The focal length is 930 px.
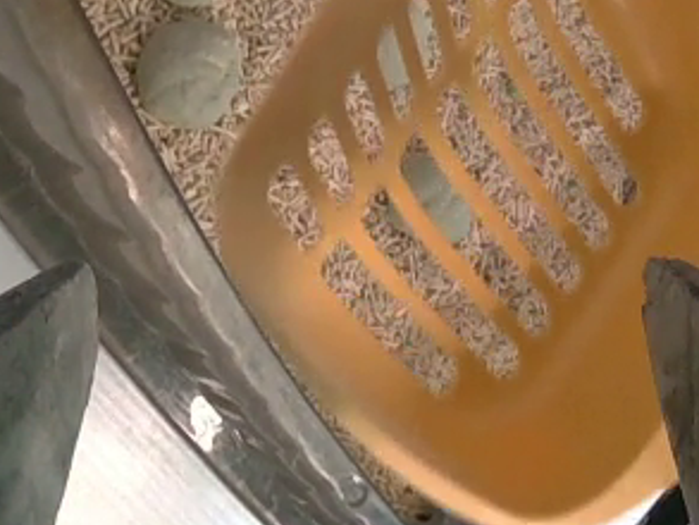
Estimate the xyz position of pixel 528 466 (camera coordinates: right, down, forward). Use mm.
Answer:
(32, 36, 168)

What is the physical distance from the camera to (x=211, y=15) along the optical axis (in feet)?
0.90

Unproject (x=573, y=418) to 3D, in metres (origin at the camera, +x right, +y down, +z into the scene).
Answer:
(0.042, 0.029, 0.176)

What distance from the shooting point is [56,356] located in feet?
0.43

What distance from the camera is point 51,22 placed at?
0.16 metres

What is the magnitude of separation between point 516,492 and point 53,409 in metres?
0.08

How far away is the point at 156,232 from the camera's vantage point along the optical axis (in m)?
0.20

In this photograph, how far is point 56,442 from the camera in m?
0.13

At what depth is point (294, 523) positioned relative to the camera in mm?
278

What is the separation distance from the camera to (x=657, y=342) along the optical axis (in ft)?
0.47

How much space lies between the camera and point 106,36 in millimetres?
253

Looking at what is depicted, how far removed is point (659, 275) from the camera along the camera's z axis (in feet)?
0.47

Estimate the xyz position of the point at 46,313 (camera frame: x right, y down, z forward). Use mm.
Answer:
(-41, 7, 129)

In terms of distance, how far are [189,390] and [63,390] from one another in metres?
0.11
